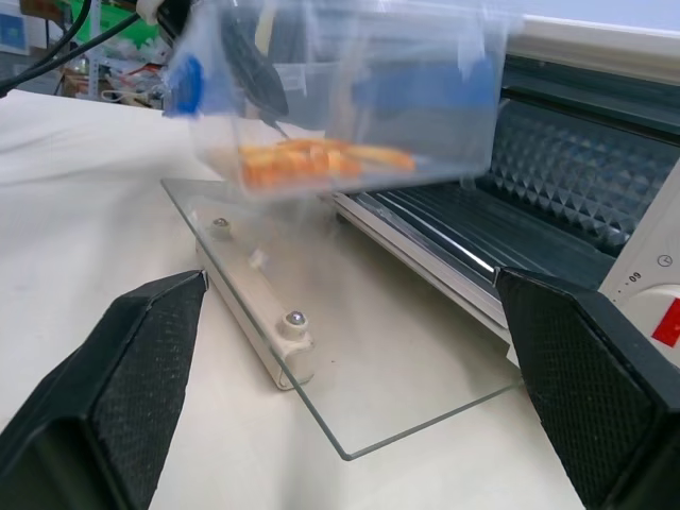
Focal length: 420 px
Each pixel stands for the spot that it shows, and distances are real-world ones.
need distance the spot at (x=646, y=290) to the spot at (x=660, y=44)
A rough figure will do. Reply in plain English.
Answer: Roughly 11 cm.
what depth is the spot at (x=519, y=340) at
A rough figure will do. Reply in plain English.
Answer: Maybe 9 cm.
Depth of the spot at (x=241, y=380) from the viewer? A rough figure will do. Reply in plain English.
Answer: It's about 20 cm away.
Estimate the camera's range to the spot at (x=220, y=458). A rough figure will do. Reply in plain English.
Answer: Approximately 16 cm.
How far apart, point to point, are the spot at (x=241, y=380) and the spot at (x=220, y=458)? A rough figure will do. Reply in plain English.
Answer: Just about 4 cm.
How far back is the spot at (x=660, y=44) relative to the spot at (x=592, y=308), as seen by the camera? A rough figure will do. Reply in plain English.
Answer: I'd say 11 cm.
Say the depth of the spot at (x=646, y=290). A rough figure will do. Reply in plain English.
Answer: The spot at (x=646, y=290) sits about 19 cm away.
